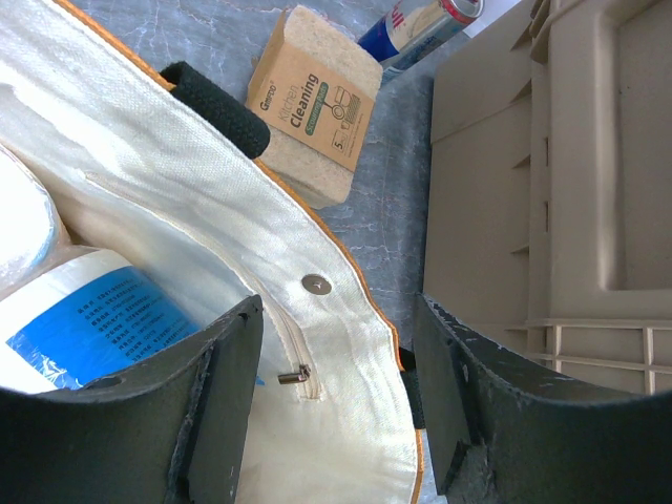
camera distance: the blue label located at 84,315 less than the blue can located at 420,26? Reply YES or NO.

YES

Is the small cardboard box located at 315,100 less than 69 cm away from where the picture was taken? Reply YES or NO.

YES

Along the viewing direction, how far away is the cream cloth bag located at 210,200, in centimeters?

14.2

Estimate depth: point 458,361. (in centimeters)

9.2

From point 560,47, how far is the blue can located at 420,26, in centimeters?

12.9

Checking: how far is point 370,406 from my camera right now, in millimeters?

212

